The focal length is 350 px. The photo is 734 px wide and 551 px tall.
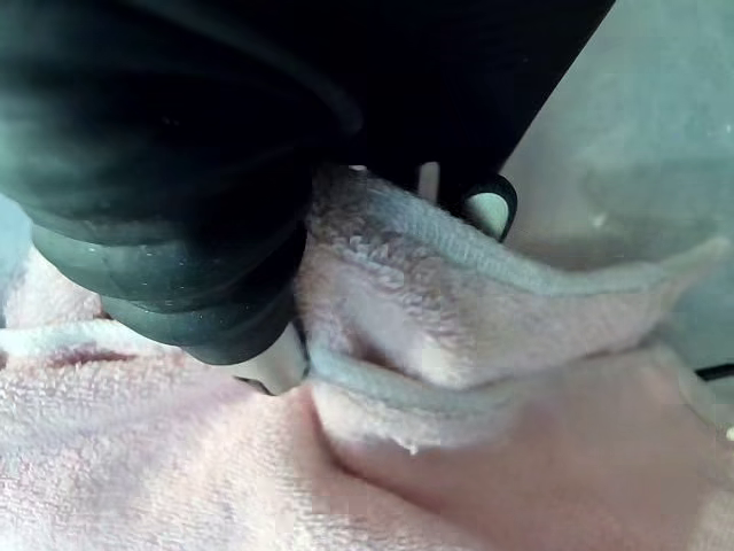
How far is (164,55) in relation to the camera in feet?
0.118

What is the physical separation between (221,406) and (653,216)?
0.180 metres

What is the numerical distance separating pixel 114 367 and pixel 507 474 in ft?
0.402

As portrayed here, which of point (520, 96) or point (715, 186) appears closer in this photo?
point (520, 96)

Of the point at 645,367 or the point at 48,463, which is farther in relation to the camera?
the point at 645,367

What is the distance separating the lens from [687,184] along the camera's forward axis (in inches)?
5.49

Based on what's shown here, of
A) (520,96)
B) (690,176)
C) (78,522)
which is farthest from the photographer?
(690,176)

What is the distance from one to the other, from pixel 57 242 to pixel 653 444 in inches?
7.40

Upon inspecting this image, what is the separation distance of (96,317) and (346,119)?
3.47 inches

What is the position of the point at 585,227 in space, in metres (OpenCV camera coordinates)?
(0.092, -0.026, 0.141)

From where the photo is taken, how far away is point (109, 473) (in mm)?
100

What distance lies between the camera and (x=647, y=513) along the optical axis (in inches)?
4.70

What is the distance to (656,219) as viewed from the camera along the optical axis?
0.476 feet

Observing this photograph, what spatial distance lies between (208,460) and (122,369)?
0.117 ft

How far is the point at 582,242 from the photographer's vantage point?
0.472 feet

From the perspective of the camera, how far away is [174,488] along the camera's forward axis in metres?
0.101

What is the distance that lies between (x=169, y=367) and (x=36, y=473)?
0.164 ft

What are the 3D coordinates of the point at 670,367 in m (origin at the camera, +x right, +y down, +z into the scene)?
(0.138, 0.034, 0.152)

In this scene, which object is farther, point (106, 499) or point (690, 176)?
point (690, 176)

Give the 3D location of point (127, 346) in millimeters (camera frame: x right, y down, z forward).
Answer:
(-63, 15, 96)

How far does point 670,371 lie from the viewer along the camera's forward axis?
15.1cm

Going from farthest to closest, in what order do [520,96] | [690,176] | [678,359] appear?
[678,359]
[690,176]
[520,96]

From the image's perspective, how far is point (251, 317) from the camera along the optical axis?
6.1 centimetres
